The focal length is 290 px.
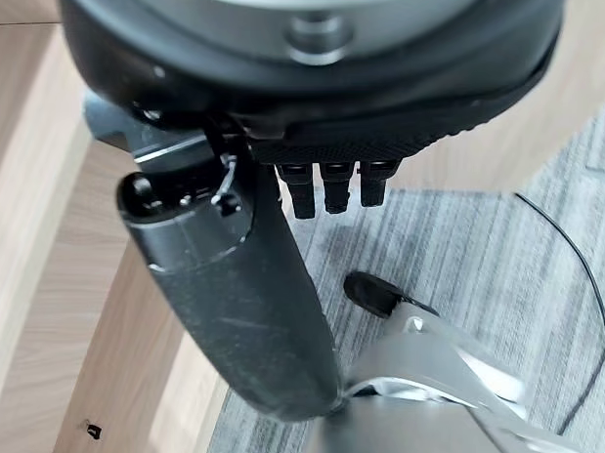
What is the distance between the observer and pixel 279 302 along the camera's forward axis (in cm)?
7.4

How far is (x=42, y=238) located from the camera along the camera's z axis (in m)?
0.263

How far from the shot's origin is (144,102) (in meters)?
0.052

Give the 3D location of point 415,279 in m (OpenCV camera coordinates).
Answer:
(0.218, 0.103, 0.574)

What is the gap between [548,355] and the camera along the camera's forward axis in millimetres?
499

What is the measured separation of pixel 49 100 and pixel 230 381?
340 mm

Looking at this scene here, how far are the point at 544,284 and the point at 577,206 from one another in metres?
0.148

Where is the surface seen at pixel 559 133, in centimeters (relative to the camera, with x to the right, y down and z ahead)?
(26.5, -9.6, 31.1)

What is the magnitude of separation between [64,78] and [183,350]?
1.604 ft

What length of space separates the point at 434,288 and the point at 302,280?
55.1 centimetres

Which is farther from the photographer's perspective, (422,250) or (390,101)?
(422,250)

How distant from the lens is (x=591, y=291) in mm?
495

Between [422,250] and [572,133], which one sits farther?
[422,250]

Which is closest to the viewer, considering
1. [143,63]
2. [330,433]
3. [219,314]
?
[143,63]

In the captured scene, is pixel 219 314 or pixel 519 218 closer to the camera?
pixel 219 314

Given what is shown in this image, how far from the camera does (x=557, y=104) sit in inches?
10.54

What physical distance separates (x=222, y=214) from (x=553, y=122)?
365mm

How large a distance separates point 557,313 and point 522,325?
0.058 meters

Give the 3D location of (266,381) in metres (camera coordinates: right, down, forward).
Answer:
(-0.010, 0.043, 0.082)

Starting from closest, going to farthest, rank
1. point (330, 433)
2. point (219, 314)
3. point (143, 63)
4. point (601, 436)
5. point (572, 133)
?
1. point (143, 63)
2. point (219, 314)
3. point (330, 433)
4. point (572, 133)
5. point (601, 436)

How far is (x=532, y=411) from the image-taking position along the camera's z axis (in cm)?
49.3

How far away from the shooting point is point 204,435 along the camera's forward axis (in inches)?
22.58

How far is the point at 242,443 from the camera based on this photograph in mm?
603
